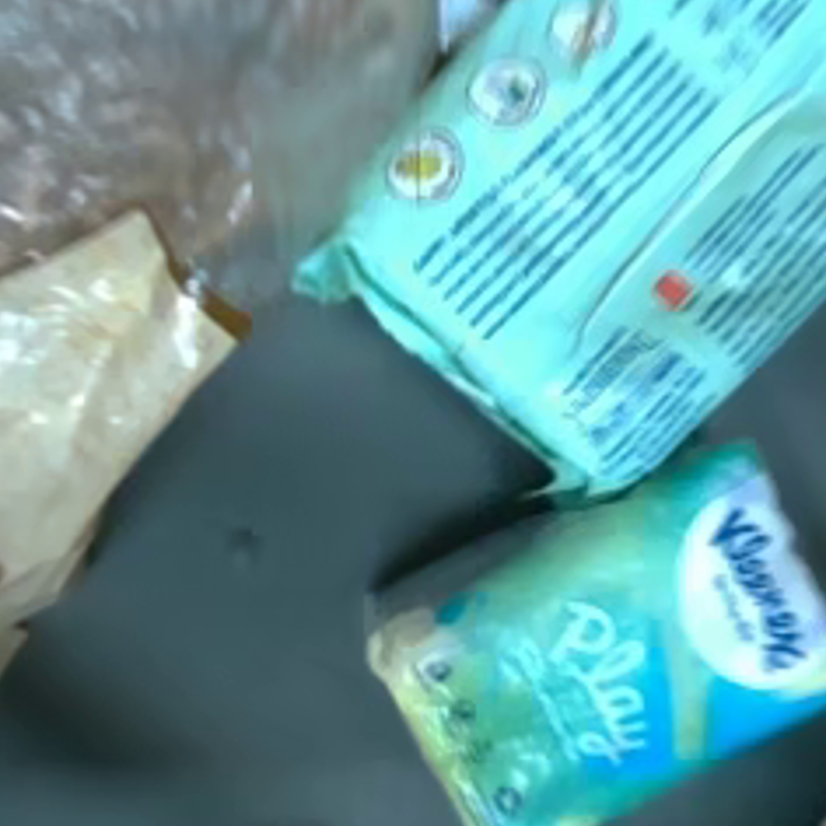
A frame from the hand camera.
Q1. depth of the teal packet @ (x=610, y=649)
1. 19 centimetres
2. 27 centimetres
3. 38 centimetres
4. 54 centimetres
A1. 1

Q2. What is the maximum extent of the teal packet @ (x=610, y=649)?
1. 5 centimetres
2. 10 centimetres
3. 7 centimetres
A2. 3

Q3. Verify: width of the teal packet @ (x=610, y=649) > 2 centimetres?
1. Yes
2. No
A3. 1

